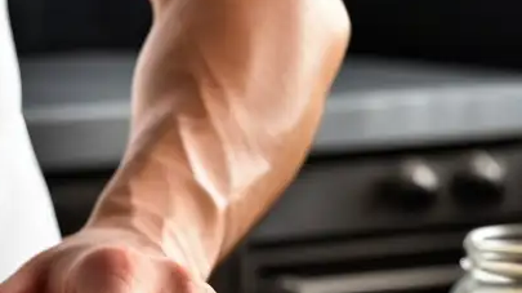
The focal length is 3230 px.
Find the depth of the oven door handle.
Approx. 2.81 meters.
